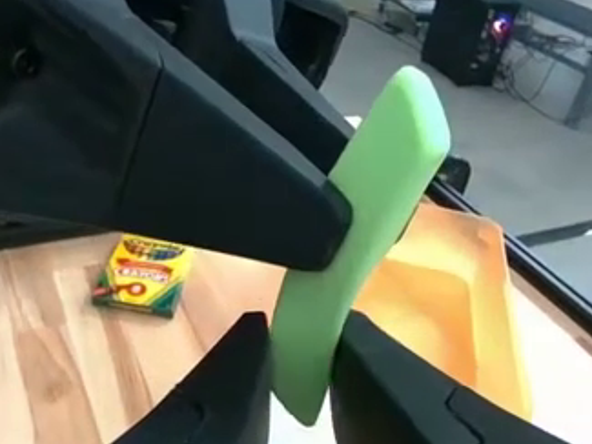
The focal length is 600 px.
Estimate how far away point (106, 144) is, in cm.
9.8
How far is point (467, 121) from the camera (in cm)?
306.8
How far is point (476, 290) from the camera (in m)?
0.549
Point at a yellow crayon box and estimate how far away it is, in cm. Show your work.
Pixel: (148, 268)
Opposite edges: (105, 267), (182, 283)
Apparent span = √((182 − 105)² + (283 − 267)²) = 79 px
Physical span ≈ 7.2 cm
Distance = focal length × physical span / apparent span = 600 × 7.2 / 79 = 54.7 cm
